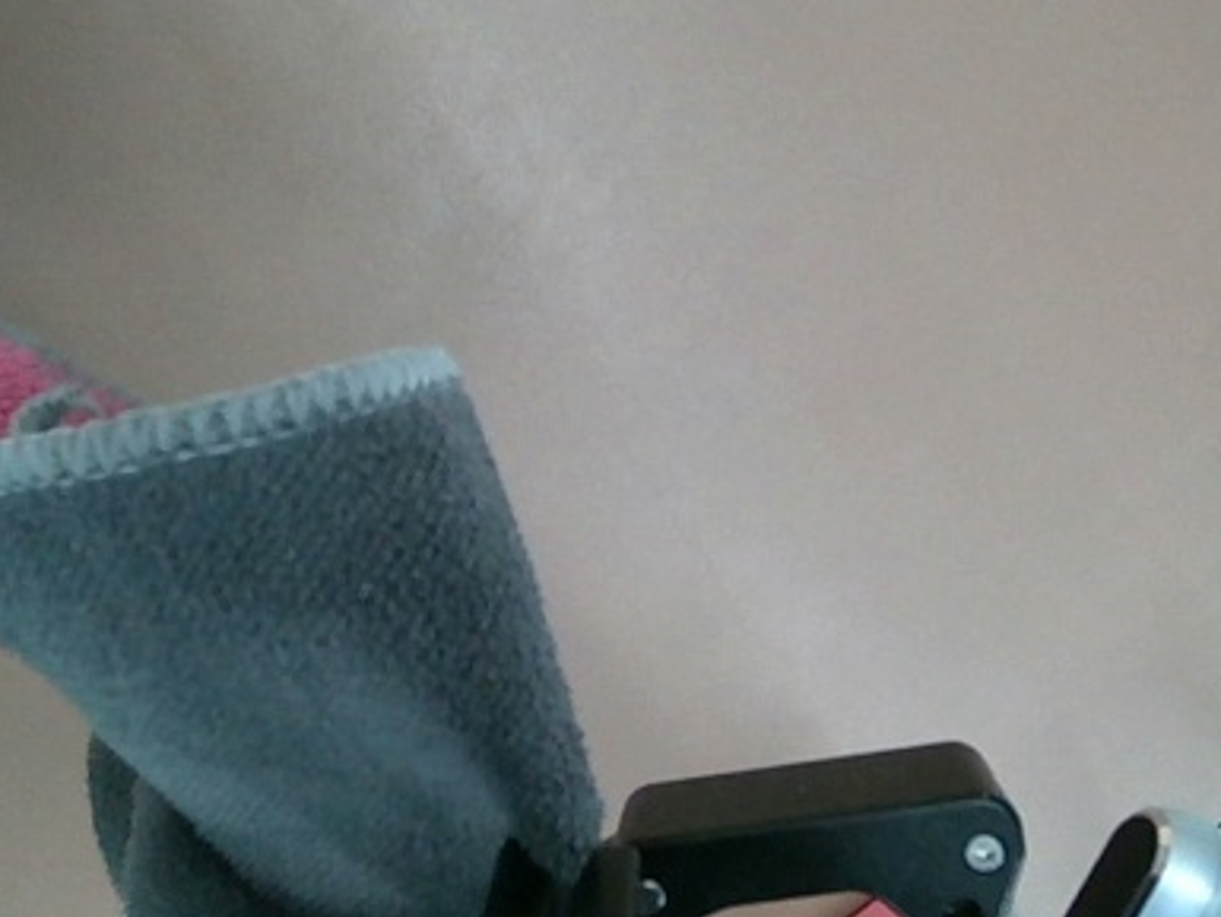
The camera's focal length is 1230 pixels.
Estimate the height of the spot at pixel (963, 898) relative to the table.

35.6 cm.

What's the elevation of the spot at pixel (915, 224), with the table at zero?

0.0 cm.

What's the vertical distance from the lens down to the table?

44.0 cm.

